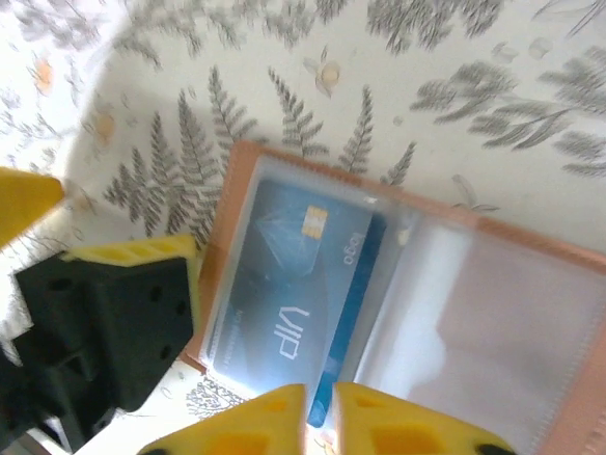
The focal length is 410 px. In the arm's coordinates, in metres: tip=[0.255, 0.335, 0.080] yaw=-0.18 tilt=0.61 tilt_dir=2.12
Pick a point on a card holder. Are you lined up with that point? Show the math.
Card holder: pixel (521, 313)
Going straight down, the gripper lands at: (391, 343)
Offset right in the image ~ 0.044 m
Offset up in the image ~ 0.014 m
Image right, in the arm's axes = (cos(yaw), sin(yaw)) = (cos(-0.18), sin(-0.18)) = (0.984, -0.179)
Image up, in the arm's axes = (-sin(yaw), cos(yaw)) = (0.179, 0.984)
Move = offset right * image right + offset up * image up = 0.044 * (0.984, -0.179) + 0.014 * (0.179, 0.984) = (0.046, 0.006) m
New position = tip + move = (0.255, 0.335) + (0.046, 0.006) = (0.301, 0.341) m
Distance to move = sqrt(0.046**2 + 0.006**2) = 0.046 m
Lined up (within 0.02 m)? 0.046 >= 0.02, so no
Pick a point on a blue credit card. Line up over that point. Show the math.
Blue credit card: pixel (283, 292)
Going straight down, the gripper lands at: (391, 343)
Offset right in the image ~ -0.041 m
Offset up in the image ~ 0.019 m
Image right, in the arm's axes = (cos(yaw), sin(yaw)) = (cos(-0.18), sin(-0.18)) = (0.984, -0.179)
Image up, in the arm's axes = (-sin(yaw), cos(yaw)) = (0.179, 0.984)
Move = offset right * image right + offset up * image up = -0.041 * (0.984, -0.179) + 0.019 * (0.179, 0.984) = (-0.037, 0.026) m
New position = tip + move = (0.255, 0.335) + (-0.037, 0.026) = (0.218, 0.361) m
Distance to move = sqrt((-0.037)**2 + 0.026**2) = 0.045 m
Lined up before moving (within 0.02 m)? 0.045 >= 0.02, so no
